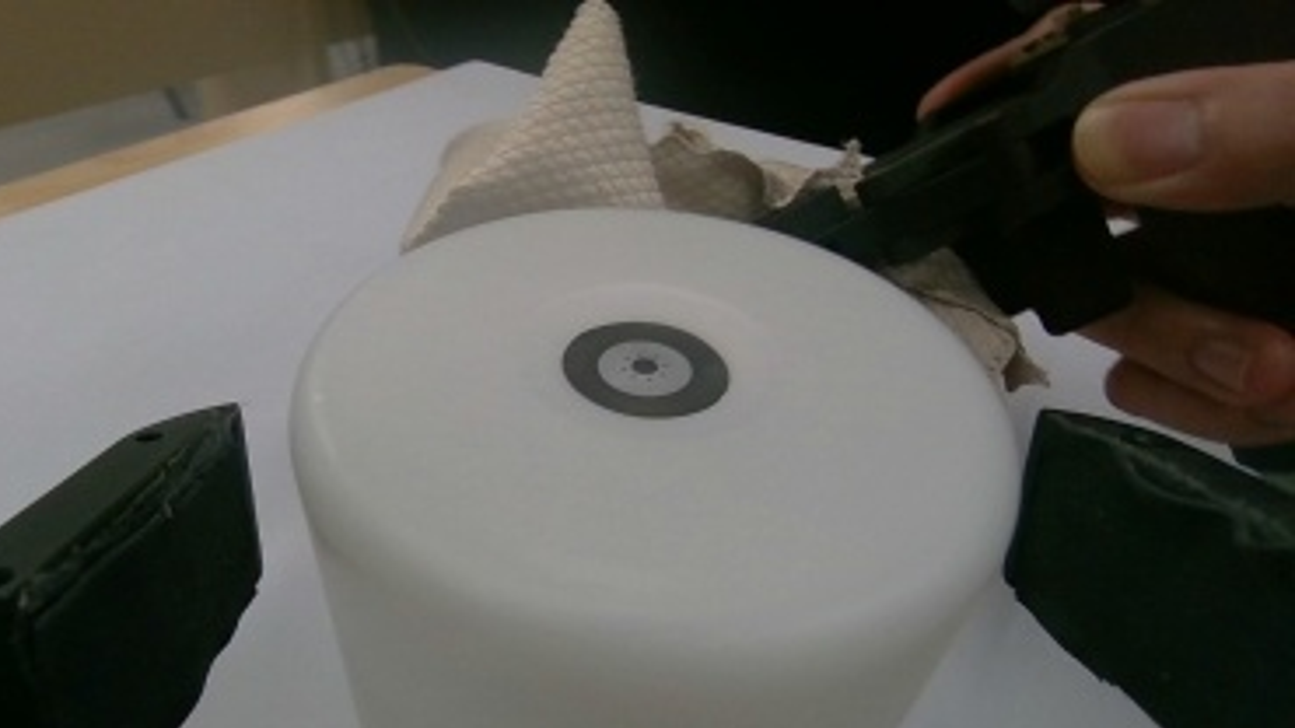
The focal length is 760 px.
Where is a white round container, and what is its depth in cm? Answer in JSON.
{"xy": [659, 463], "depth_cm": 6.8}
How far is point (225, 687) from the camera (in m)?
0.191
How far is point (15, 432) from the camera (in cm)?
25.6
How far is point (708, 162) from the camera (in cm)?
17.7
